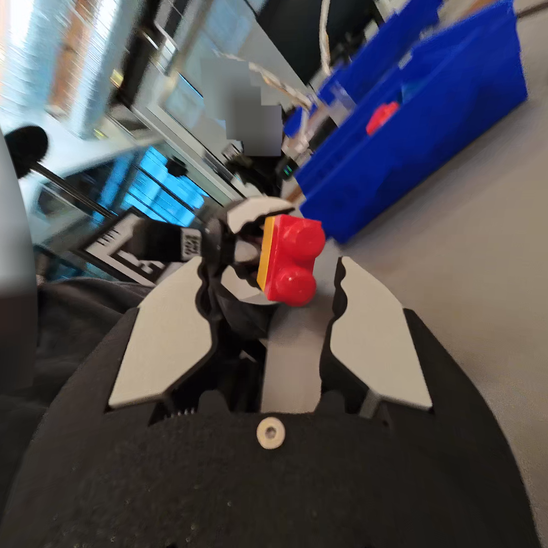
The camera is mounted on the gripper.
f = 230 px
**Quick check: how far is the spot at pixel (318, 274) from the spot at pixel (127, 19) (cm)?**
The direct distance between the spot at pixel (318, 274) and the spot at pixel (127, 19) works out to 378.9 cm.

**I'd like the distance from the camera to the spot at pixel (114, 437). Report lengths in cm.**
The spot at pixel (114, 437) sits 5.2 cm from the camera.

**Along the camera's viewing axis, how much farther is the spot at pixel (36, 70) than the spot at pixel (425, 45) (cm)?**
The extra depth of the spot at pixel (36, 70) over the spot at pixel (425, 45) is 176.7 cm.

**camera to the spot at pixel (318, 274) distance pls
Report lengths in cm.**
The depth of the spot at pixel (318, 274) is 38.5 cm.

